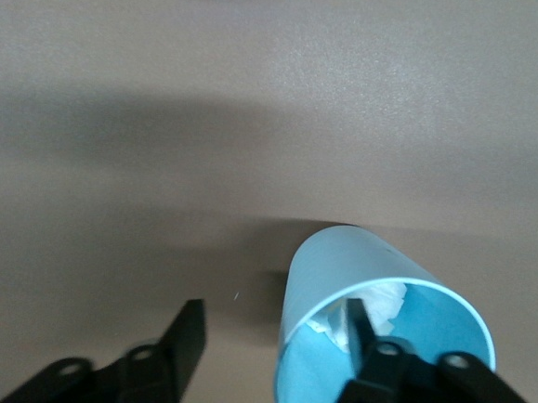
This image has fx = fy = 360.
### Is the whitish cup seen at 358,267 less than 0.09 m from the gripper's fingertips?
yes

